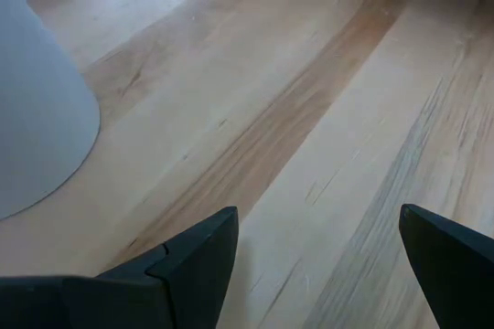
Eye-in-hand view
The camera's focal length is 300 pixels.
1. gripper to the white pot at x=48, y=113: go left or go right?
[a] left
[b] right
a
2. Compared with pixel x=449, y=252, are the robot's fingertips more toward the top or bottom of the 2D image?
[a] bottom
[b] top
b
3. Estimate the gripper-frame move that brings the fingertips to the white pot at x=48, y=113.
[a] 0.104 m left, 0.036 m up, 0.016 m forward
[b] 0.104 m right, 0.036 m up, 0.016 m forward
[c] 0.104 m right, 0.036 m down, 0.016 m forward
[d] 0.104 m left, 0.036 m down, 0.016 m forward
a
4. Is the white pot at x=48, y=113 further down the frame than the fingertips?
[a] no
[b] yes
a
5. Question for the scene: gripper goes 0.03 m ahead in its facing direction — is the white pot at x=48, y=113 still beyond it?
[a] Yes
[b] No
b
